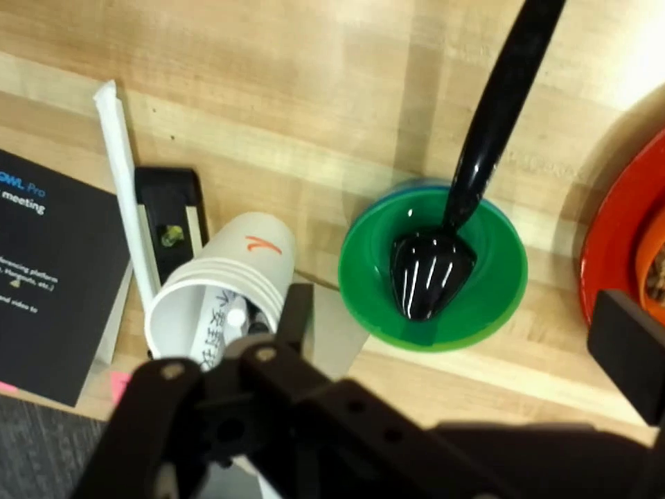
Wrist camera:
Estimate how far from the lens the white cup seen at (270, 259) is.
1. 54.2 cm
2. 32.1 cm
2.

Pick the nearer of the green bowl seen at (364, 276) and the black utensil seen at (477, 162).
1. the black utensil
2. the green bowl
1.

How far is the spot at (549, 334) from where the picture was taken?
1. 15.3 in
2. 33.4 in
1.

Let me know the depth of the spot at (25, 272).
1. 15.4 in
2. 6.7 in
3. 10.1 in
1.

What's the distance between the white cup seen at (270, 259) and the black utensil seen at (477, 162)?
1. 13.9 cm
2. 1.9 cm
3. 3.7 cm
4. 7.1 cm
1.

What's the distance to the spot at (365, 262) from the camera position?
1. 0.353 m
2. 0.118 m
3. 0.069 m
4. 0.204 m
1.

